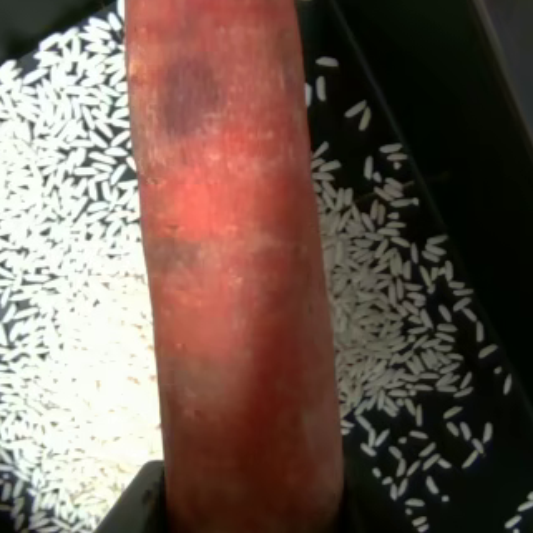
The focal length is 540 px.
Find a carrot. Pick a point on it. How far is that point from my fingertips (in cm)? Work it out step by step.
Where the fingertips would meet: pixel (252, 489), depth: about 9.5 cm
Carrot: pixel (244, 354), depth: about 7.4 cm
Ahead = object depth - fingertip depth = 7.4 - 9.5 = -2.1 cm
Right of the fingertips: about -0.1 cm
Down from the fingertips: about -2.6 cm
Straight-line distance = sqrt(ahead^2 + right^2 + down^2) = sqrt((-2.1)^2 + (-0.1)^2 + (-2.6)^2) = 3.3 cm
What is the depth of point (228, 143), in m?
0.074
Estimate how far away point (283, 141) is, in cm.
7.6
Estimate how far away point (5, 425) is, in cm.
15.9
